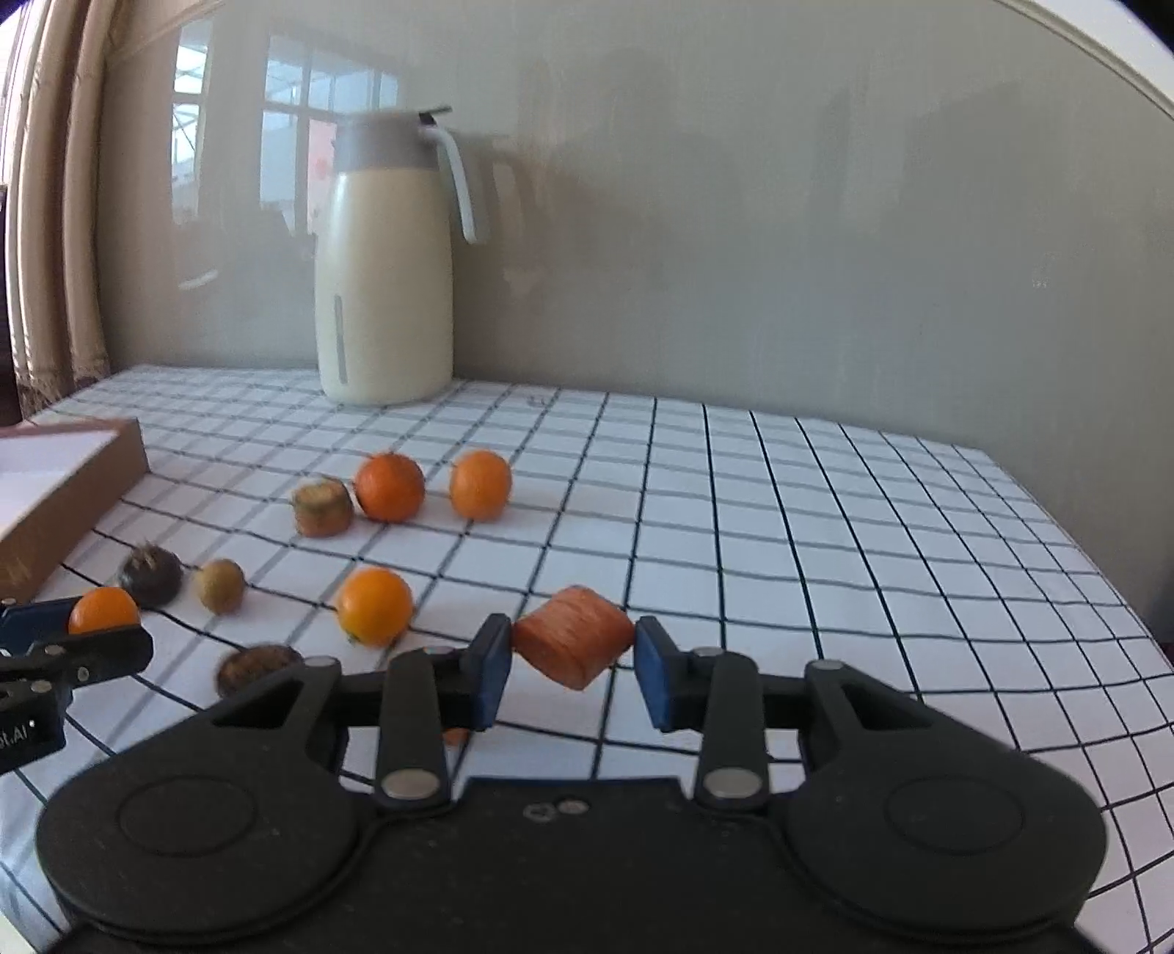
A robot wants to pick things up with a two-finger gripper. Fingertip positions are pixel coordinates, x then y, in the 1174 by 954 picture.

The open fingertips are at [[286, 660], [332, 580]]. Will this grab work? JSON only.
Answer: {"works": false, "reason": "misses"}

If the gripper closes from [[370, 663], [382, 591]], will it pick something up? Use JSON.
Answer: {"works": true}

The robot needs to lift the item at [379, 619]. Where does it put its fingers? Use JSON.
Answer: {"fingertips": [[301, 623], [458, 606]]}

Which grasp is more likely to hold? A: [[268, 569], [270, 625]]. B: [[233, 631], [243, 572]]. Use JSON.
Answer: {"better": "B", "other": "slips"}

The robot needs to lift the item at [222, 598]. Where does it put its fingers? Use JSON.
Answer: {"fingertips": [[169, 606], [288, 584]]}

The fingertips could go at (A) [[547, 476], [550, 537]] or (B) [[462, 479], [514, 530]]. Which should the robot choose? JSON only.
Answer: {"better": "B", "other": "misses"}

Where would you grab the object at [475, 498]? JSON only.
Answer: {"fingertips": [[434, 500], [525, 515]]}

